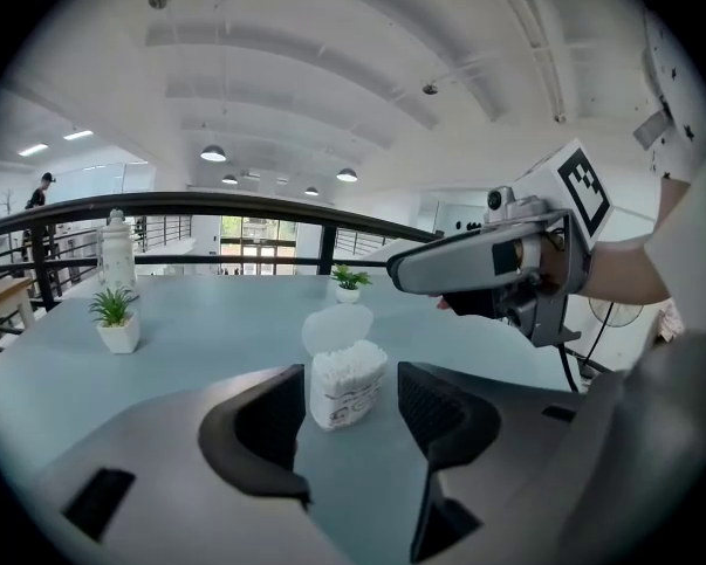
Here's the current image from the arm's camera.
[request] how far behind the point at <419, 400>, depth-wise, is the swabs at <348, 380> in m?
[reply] roughly 0.064 m
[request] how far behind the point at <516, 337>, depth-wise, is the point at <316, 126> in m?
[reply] roughly 3.049 m
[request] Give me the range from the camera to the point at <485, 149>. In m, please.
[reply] roughly 2.542 m
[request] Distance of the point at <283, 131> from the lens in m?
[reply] roughly 3.490 m
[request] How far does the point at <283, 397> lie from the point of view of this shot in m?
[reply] roughly 0.066 m
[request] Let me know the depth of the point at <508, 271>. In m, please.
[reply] roughly 0.075 m
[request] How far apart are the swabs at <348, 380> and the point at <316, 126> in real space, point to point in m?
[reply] roughly 5.161 m
